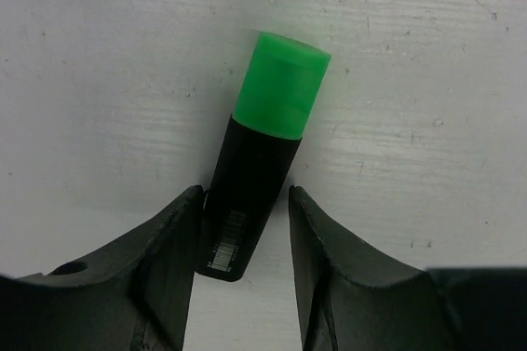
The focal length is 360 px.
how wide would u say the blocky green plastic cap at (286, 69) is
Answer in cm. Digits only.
2.6
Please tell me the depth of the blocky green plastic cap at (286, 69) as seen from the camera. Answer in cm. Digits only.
12.1
